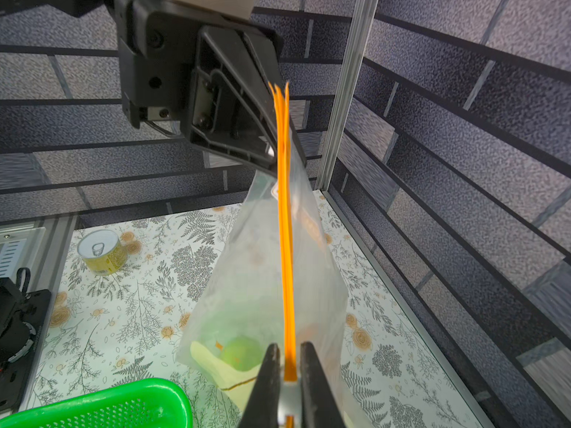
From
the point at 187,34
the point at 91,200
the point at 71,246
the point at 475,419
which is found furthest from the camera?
the point at 91,200

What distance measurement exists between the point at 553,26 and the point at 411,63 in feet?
0.715

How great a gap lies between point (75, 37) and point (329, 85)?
553 mm

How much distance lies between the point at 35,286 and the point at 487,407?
3.078 feet

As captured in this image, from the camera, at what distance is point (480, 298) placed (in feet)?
1.523

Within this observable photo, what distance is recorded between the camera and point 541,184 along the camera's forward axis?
0.359 meters

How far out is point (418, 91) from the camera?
50.7cm

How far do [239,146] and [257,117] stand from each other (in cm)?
2.6

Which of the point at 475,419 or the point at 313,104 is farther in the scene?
the point at 313,104

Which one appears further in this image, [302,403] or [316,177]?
[316,177]

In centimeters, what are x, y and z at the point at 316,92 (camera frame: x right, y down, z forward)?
(8.7, -31.3, 68.5)

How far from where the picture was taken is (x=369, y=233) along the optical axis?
0.723 meters

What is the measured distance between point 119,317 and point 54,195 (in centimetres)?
34.5

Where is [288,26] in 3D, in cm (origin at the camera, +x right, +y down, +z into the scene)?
(0.7, -39.4, 55.7)

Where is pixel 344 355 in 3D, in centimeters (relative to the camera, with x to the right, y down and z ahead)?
(11.9, 26.8, 49.4)

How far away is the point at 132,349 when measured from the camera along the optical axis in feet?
1.486

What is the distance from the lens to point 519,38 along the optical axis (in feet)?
1.158

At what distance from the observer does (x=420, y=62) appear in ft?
1.620

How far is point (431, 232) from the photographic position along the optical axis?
537 mm

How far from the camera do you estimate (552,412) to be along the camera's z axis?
0.385m

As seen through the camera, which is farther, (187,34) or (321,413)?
(187,34)

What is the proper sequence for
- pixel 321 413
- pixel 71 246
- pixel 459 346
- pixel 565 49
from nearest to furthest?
pixel 321 413 < pixel 565 49 < pixel 459 346 < pixel 71 246

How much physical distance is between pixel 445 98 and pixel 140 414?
708mm
